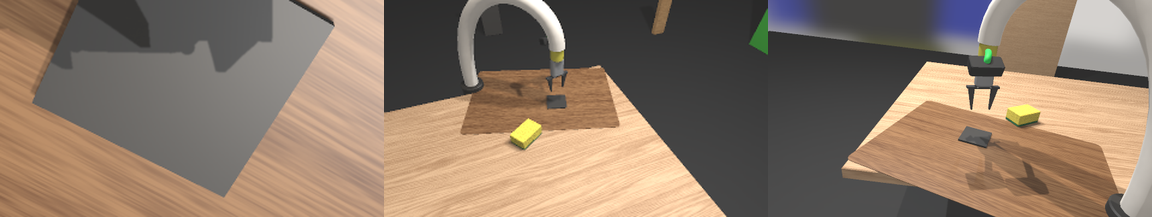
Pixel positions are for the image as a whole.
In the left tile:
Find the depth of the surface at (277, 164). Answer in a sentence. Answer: The distance between the lens and the surface at (277, 164) is 23.6 centimeters.
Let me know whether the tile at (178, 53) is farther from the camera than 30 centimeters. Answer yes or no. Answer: No.
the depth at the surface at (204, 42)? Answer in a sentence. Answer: Measured from the camera, the surface at (204, 42) is 21.5 centimeters away.
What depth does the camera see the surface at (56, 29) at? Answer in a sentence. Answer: The surface at (56, 29) sits 22.5 centimeters from the camera.
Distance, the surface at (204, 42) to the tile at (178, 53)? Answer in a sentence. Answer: The 3D distance between the surface at (204, 42) and the tile at (178, 53) comes to 0.9 centimeters.
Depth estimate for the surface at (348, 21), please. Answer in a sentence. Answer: The image puts the surface at (348, 21) at a depth of 21.0 centimeters.
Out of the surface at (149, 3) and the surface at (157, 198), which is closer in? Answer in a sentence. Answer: The surface at (149, 3) and the surface at (157, 198) differ in depth, and the closer of them is the surface at (149, 3).
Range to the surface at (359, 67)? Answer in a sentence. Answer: The distance from the camera to the surface at (359, 67) is 21.7 centimeters.
